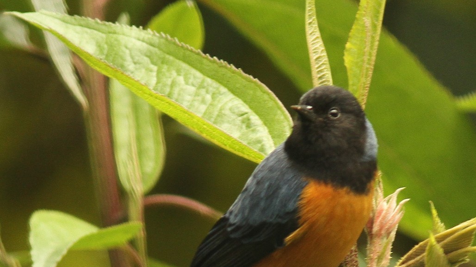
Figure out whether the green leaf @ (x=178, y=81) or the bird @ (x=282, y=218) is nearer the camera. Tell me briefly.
Should be the green leaf.
